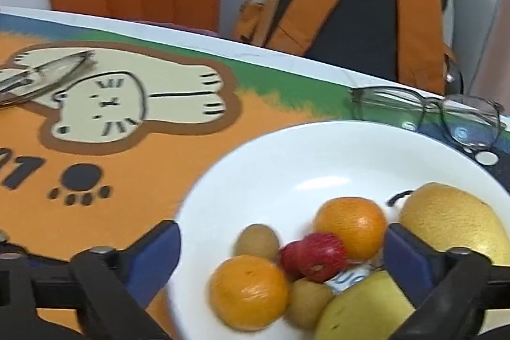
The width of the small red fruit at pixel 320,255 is 2.5 centimeters.
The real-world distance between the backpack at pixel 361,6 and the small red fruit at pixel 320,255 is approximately 49.3 centimeters.
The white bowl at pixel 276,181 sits 27.1 centimeters from the camera.
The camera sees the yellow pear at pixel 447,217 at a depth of 19.5 centimeters.
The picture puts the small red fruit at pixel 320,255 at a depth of 20.0 centimeters.
